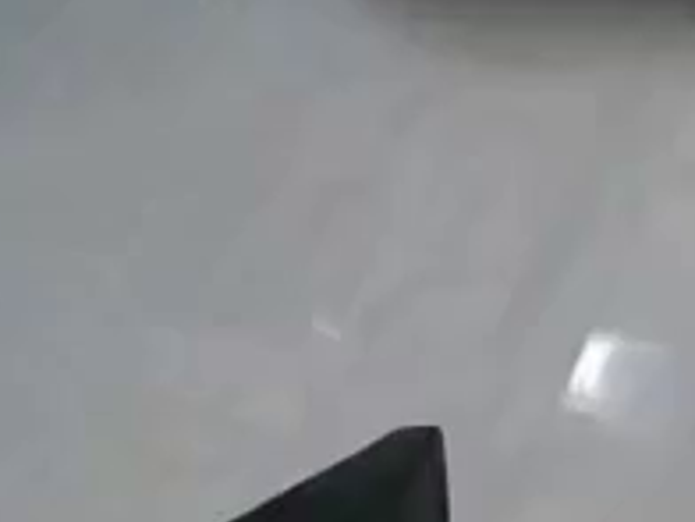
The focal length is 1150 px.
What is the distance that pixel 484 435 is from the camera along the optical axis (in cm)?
20.8

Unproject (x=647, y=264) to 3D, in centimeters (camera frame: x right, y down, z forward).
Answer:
(6.1, 0.1, 23.0)

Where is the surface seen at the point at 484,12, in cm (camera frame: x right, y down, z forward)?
(3.4, -6.1, 28.5)

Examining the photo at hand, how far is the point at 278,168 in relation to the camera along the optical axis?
256mm

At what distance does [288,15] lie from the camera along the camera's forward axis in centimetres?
28.8

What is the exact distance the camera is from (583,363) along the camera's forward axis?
216 millimetres

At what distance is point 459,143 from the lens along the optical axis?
256 mm

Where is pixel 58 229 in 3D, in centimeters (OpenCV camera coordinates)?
(-5.4, -0.6, 25.0)

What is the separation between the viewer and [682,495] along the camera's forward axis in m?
0.20

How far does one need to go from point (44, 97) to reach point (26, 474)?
0.312 ft

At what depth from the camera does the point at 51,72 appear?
0.921 feet

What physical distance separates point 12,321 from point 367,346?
6.5 cm

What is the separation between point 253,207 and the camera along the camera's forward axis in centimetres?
24.9

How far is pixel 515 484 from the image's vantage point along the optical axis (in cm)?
20.1
